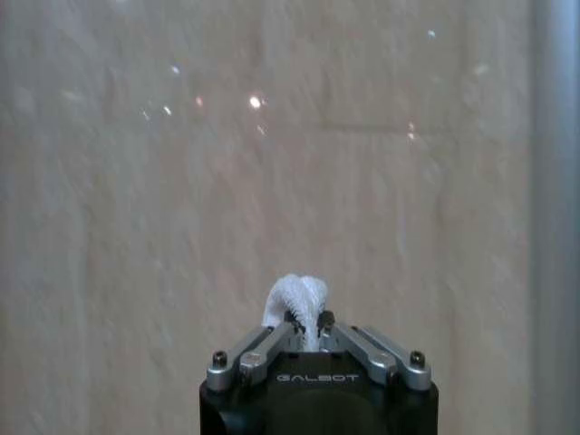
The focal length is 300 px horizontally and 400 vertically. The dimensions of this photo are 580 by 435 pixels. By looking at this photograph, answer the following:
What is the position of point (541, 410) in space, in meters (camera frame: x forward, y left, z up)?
(0.266, -0.225, -0.127)

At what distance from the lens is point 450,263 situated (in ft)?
0.894

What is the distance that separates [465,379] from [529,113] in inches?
7.67

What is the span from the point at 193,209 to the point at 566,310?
34.7 centimetres

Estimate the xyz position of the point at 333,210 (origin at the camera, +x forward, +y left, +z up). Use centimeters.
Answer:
(27.1, -3.7, 0.9)

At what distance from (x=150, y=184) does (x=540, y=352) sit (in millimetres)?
376

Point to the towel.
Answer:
[298, 297]

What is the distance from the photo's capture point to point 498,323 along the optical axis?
271mm

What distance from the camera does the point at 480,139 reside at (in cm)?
27.5

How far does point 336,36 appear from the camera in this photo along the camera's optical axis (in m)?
0.274

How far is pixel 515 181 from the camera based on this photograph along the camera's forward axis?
27.4 centimetres

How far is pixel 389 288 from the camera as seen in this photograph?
26.9cm

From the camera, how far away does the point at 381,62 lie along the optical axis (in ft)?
0.898

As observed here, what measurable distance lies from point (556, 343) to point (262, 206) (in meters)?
0.284

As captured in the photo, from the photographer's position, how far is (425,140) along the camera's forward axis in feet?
0.897
